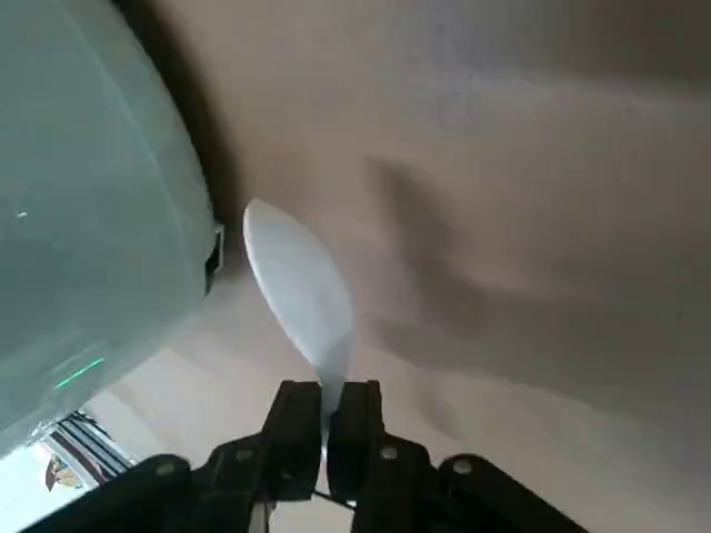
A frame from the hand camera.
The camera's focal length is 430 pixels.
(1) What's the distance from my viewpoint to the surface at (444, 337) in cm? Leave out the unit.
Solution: 18.3
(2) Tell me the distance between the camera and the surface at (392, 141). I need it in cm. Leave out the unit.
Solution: 14.4
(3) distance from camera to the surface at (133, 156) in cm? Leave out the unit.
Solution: 16.0
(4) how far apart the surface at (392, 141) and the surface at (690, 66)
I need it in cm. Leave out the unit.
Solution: 7.9
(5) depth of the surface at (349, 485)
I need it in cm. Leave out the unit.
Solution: 11.7
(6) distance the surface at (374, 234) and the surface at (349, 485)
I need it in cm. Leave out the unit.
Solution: 9.2
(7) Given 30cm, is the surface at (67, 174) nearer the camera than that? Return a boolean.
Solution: True
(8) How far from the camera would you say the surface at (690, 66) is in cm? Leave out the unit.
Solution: 9.3
